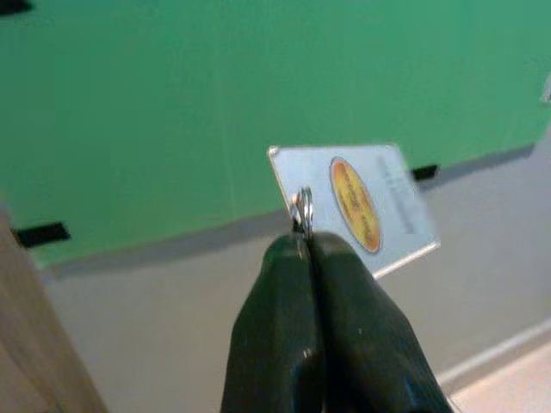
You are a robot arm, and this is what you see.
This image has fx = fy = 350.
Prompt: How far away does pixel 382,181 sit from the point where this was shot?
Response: 6.8in

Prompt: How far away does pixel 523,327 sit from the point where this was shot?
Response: 32.6in

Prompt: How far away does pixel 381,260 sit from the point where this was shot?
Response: 5.7in

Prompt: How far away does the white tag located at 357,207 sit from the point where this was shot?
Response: 5.8in

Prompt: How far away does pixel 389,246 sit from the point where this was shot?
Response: 6.1in

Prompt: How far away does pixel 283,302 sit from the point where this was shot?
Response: 2.5in

